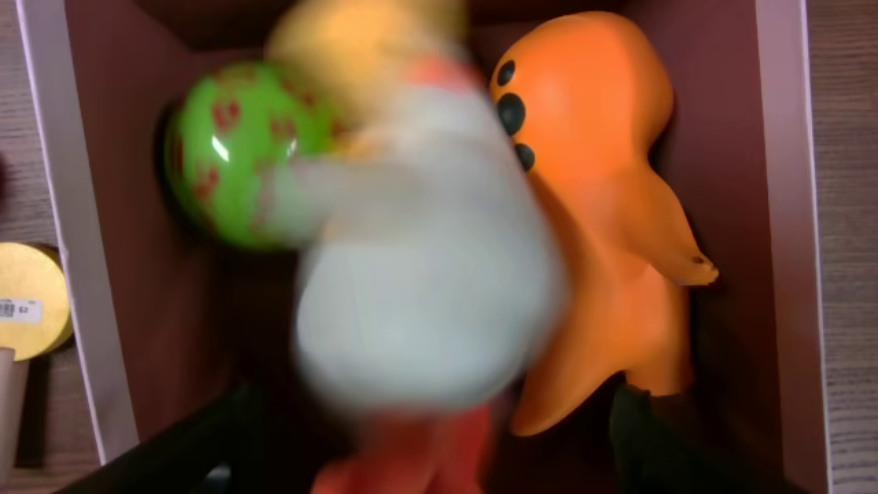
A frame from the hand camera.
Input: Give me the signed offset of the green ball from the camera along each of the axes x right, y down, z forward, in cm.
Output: (-6.5, -2.2, 13.0)
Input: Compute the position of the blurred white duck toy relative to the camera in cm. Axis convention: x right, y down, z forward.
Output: (-0.7, 0.7, 11.4)
